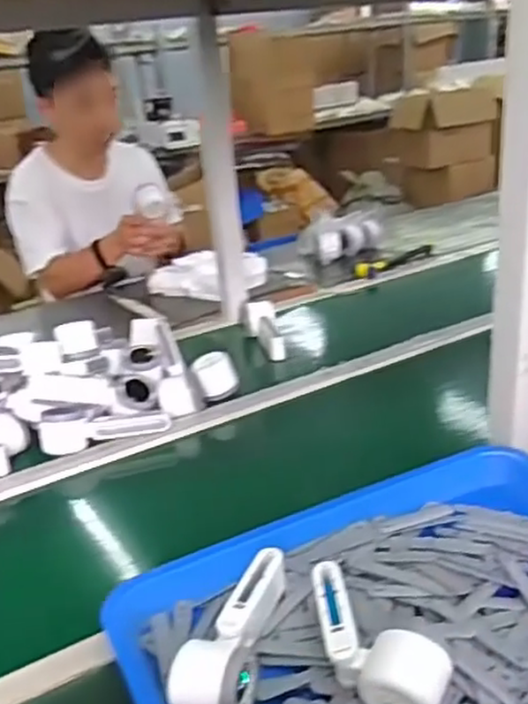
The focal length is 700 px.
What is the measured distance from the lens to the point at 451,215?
6.505ft

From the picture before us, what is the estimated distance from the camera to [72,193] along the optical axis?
184.6cm

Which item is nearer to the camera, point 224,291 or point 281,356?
point 281,356

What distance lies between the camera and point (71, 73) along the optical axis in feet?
5.608

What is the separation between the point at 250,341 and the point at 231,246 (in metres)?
0.180

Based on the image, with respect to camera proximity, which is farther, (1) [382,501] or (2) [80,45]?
(2) [80,45]

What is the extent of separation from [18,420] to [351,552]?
0.523 metres

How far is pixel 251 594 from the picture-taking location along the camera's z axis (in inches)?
22.28

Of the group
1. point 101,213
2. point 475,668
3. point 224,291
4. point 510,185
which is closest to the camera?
point 475,668

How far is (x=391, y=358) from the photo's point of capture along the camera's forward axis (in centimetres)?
113.2

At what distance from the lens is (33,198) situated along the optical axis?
1836mm

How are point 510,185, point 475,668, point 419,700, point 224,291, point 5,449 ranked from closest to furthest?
point 419,700, point 475,668, point 510,185, point 5,449, point 224,291

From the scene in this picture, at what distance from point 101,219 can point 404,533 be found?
1420 millimetres

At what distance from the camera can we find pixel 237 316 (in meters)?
1.320

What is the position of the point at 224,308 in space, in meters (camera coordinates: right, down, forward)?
(-0.074, -0.074, 1.377)

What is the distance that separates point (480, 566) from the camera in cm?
61.8

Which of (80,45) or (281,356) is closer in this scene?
(281,356)

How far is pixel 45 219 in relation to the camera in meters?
1.855

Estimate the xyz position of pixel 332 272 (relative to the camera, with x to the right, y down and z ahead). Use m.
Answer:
(0.165, -0.180, 1.750)

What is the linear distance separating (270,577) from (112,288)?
4.127 feet

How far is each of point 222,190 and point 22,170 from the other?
2.438ft

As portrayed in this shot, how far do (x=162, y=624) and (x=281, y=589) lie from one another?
0.110 metres

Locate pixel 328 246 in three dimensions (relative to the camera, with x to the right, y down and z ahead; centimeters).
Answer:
(15.4, -23.9, 172.7)
